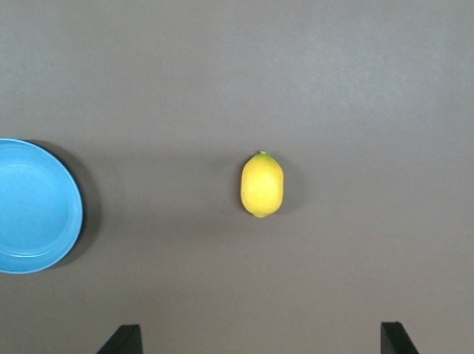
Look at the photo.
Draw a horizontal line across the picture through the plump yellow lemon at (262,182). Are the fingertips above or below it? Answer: The fingertips appear below the plump yellow lemon at (262,182) in the picture.
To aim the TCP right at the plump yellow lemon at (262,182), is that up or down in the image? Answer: Looks like up.
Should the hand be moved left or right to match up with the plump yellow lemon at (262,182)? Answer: It's left for the plump yellow lemon at (262,182).
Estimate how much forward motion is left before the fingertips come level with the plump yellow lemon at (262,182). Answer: 37.8 centimetres from the fingertips.
